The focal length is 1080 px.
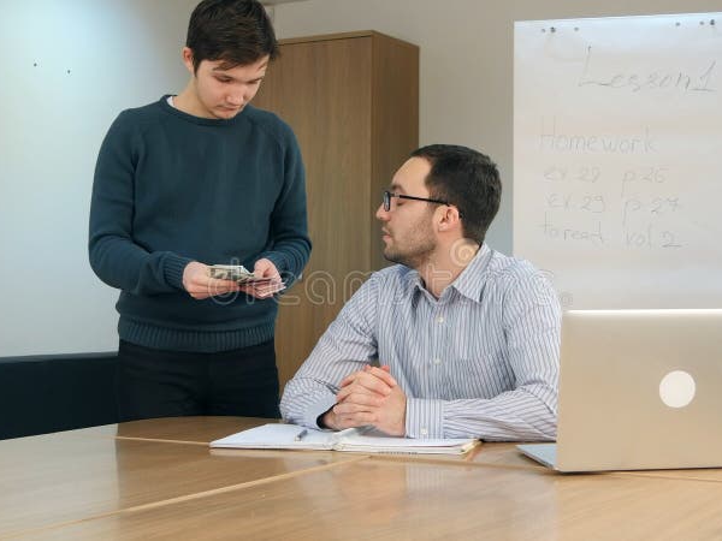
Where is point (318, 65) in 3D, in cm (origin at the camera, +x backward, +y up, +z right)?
(-546, 104, -22)

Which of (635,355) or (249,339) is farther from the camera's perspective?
(249,339)

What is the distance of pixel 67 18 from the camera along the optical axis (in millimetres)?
4924

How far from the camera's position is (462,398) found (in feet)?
7.88

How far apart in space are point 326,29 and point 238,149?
342cm

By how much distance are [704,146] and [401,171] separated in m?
0.97

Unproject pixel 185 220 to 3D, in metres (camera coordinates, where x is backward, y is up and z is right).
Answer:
(-2.59, 0.12, -0.42)

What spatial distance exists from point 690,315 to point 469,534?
0.58 meters

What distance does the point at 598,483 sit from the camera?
166cm

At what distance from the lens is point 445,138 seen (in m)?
5.62

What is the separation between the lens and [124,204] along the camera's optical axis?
8.47 feet

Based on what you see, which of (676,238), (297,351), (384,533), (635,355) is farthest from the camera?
(297,351)

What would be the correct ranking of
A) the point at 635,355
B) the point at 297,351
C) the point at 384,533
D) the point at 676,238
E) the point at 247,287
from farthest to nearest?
the point at 297,351, the point at 676,238, the point at 247,287, the point at 635,355, the point at 384,533

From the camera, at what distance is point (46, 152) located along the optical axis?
189 inches

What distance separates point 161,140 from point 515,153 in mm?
1079

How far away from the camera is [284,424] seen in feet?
7.51

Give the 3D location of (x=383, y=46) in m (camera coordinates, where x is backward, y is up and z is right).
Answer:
(-5.38, 1.12, 0.11)

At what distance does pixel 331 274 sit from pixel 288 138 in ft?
8.78

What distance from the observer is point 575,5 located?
525cm

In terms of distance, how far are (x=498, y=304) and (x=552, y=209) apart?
0.83m

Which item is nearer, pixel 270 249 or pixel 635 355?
pixel 635 355

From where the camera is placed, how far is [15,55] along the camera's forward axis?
182 inches

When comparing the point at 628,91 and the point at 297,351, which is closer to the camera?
the point at 628,91
